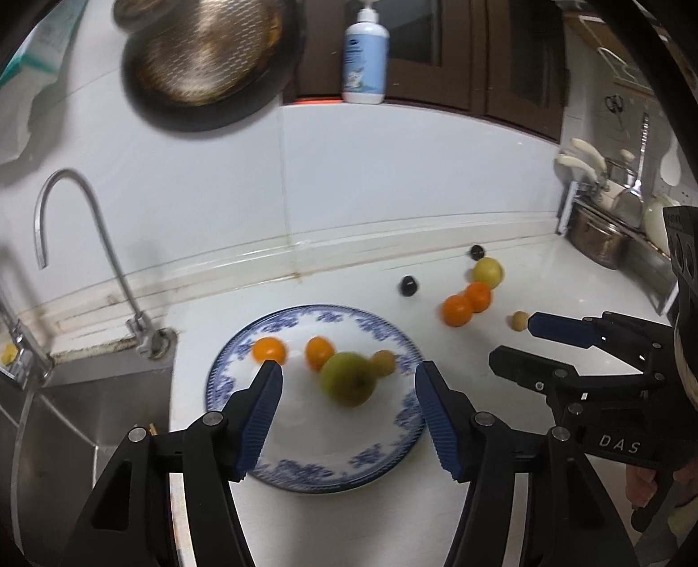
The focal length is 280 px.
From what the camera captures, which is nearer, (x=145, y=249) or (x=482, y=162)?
(x=145, y=249)

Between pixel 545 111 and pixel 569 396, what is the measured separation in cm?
75.8

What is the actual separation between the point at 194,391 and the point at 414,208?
1.349ft

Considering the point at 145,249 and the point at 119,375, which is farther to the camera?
the point at 145,249

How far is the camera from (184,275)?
34.6 centimetres

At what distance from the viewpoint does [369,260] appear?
1.457 ft

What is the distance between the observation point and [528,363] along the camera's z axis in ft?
0.37

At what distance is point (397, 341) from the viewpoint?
28.9 cm

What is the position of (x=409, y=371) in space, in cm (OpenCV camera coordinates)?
(6.0, 8.7, 25.8)

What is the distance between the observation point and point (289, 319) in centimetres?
31.9

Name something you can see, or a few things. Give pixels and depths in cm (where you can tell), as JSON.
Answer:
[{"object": "small brown fruit", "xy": [383, 363]}, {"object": "green apple", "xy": [347, 379], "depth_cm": 21.5}, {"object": "pot", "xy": [598, 243]}, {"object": "steel sink", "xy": [61, 417]}, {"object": "blue-and-white plate", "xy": [370, 457], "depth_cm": 18.6}, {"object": "curved faucet", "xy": [106, 240]}]

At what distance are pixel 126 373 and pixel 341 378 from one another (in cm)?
29.4

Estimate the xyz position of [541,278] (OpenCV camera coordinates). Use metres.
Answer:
(0.359, -0.014, 0.423)

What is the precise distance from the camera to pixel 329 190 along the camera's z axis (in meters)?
0.37

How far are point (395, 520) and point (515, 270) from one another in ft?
1.48

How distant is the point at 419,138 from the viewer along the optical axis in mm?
370

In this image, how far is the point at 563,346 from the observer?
0.28 m

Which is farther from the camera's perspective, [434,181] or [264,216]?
[434,181]
